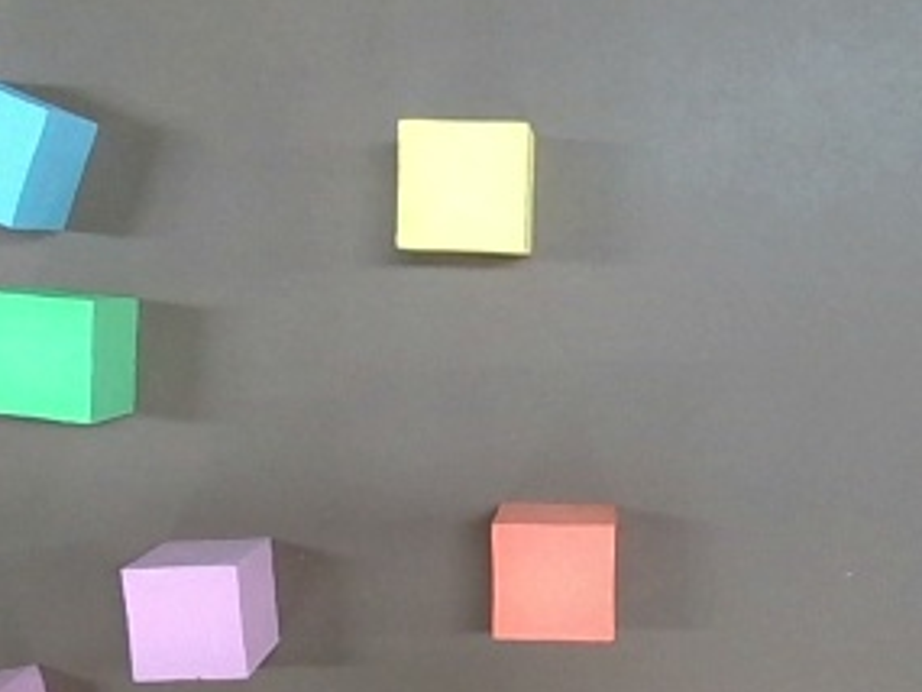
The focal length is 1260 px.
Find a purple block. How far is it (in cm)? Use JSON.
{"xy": [198, 599], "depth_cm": 62.9}
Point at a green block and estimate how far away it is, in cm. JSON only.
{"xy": [56, 350], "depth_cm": 61.2}
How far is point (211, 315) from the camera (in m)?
0.667
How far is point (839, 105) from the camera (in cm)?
63.2
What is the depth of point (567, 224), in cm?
65.0
